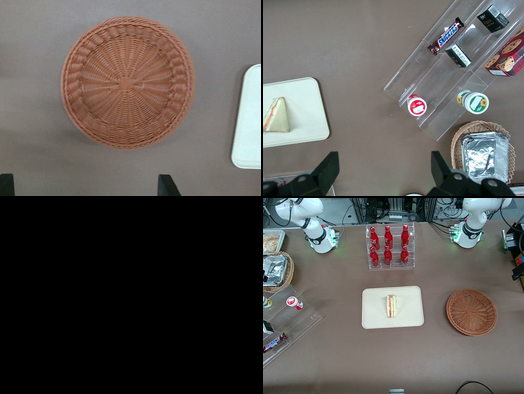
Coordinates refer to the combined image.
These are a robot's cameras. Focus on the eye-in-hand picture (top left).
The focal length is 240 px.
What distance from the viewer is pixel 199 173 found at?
65.6 cm

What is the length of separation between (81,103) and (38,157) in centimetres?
18.7

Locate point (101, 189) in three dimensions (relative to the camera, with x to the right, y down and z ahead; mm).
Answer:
(-77, 243, 641)

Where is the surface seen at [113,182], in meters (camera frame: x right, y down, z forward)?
(-0.045, 0.224, 0.640)

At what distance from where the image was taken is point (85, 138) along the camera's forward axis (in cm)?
61.0

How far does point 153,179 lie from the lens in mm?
648

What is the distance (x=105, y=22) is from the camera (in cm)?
50.6

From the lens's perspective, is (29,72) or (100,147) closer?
(29,72)

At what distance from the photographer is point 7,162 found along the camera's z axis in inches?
23.76

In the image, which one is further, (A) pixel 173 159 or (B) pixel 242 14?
(A) pixel 173 159

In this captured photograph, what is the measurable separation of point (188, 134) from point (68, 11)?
0.418 m

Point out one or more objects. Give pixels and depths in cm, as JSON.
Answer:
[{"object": "basket", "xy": [128, 82], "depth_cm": 58.2}]

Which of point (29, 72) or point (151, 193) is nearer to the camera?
point (29, 72)

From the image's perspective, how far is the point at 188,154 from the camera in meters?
0.642

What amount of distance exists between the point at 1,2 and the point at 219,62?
1.722 feet

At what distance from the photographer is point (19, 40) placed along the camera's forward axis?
1.805ft

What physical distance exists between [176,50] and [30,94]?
1.176ft

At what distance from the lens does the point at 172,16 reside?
573mm
